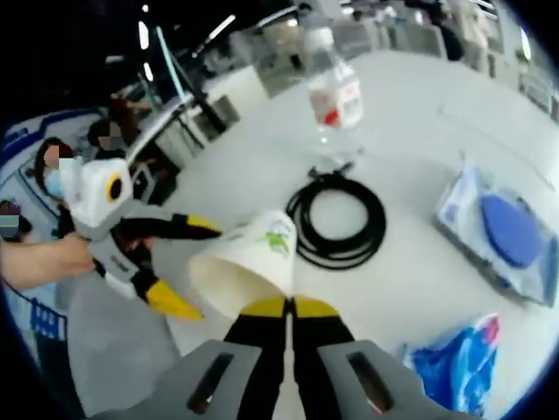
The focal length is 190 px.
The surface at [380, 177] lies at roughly 0.208 meters from the camera.
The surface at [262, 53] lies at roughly 3.374 meters from the camera.
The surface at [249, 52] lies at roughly 3.512 meters from the camera.
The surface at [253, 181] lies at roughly 0.299 meters from the camera.
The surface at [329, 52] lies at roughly 0.134 meters from the camera.
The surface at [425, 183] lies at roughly 0.176 meters from the camera.
